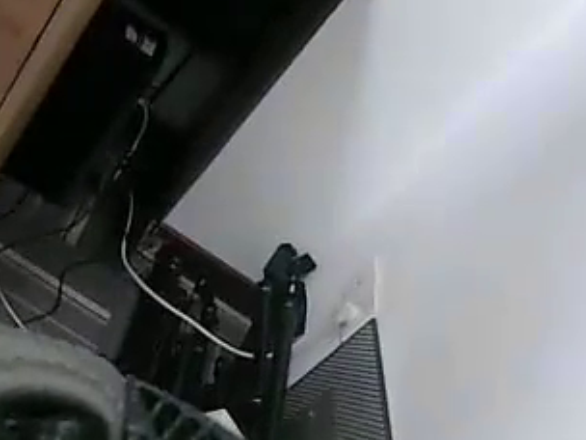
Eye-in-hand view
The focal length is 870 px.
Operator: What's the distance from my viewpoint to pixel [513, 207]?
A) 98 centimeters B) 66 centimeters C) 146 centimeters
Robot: A) 98 centimeters
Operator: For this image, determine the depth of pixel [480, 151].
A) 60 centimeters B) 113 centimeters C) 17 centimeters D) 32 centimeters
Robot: B) 113 centimeters
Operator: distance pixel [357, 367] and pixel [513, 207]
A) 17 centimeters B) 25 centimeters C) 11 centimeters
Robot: B) 25 centimeters
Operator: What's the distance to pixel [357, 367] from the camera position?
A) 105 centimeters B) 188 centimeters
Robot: A) 105 centimeters
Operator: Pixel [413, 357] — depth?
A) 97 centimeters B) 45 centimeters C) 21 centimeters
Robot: A) 97 centimeters
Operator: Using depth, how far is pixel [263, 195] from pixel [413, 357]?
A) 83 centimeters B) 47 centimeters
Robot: B) 47 centimeters
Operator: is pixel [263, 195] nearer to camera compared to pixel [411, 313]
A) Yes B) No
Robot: B) No
